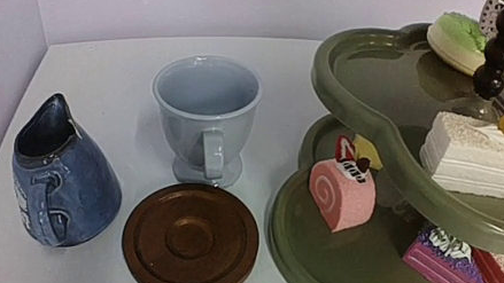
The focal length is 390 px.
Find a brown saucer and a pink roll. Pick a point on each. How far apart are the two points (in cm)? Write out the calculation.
Brown saucer: at (191, 236), depth ≈ 30.9 cm
Pink roll: at (343, 190), depth ≈ 30.8 cm
Gap in the image plane ≈ 12.8 cm
Depth gap = 30.9 − 30.8 = 0.1 cm
Straight-line distance = √(gap in the image plane² + depth gap²) = √(12.8² + 0.1²) = 12.8 cm
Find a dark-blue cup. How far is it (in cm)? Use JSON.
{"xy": [68, 189], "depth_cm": 26.3}
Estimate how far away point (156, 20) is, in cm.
51.4
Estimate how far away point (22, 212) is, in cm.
25.7
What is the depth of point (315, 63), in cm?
25.5
